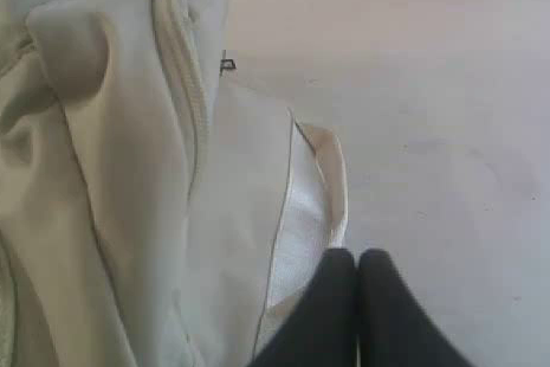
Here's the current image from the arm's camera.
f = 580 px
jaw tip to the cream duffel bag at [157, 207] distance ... 8.0 centimeters
